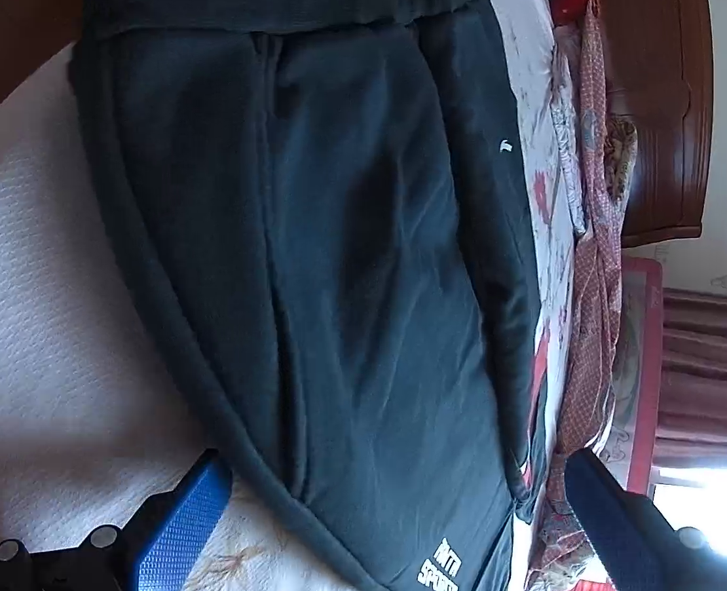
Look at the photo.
Input: Distance of pixel (190, 357) from the lens?
Output: The depth is 77mm.
Input: Does the camera see pixel (645, 99) at a greater distance than pixel (538, 454)?
Output: yep
Input: How far does the camera sit from pixel (555, 404)?
Output: Looks like 777mm.
Input: how far between pixel (642, 63) and pixel (538, 454)
Output: I get 1638mm.
Input: is pixel (668, 495) closer than 800mm to the camera
Output: nope
Input: Range to pixel (292, 369)?
Output: Maybe 96mm.
